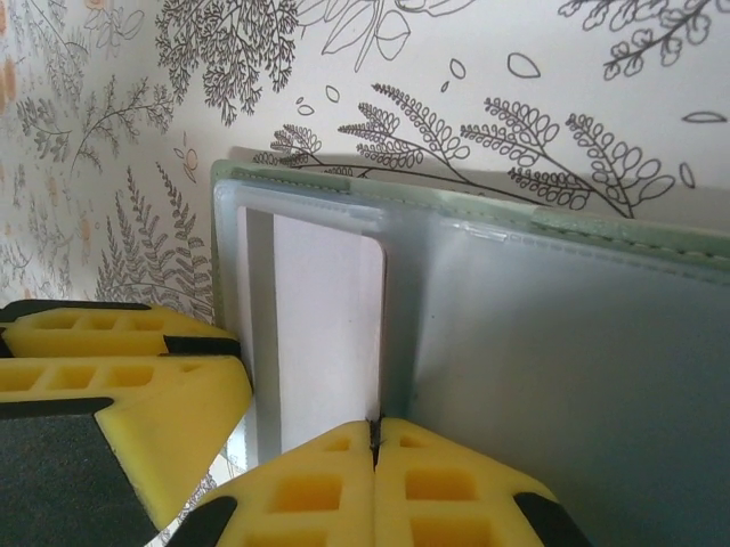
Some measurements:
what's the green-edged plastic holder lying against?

It's against a white surface printed with dark leafy plant drawings.

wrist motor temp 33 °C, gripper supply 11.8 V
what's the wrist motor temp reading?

The wrist motor temp reads 33 °C.

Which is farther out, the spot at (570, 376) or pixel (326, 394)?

Pixel (326, 394)

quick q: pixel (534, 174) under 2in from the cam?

No

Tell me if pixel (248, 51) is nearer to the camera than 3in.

No

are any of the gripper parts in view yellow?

Yes, the gripper fingers are yellow with black parts.

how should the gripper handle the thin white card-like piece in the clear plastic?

Pinch it lightly by its edge and move it slowly so neither it nor the thin plastic bends or tears.

